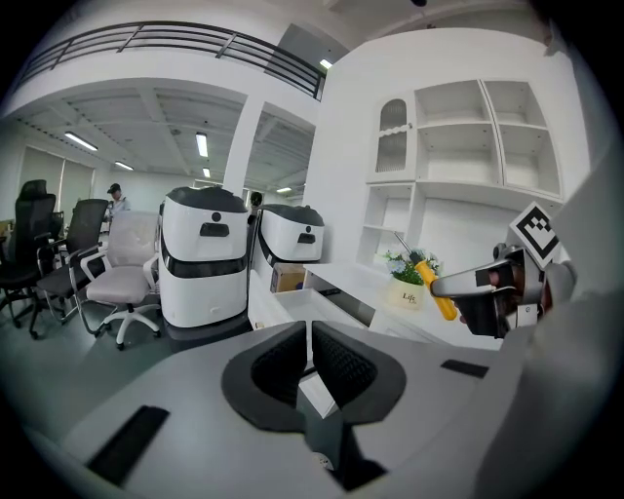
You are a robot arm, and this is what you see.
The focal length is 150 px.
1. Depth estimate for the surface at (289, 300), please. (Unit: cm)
Maybe 64.9 cm.
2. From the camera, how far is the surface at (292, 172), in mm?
The surface at (292, 172) sits about 4443 mm away.
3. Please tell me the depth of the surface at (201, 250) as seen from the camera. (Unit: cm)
It's 70.4 cm away.
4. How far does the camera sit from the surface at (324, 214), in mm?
Depth: 1525 mm.
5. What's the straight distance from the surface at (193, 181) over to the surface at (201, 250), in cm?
Straight line: 518.1 cm.
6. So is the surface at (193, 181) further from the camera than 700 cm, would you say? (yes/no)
No.
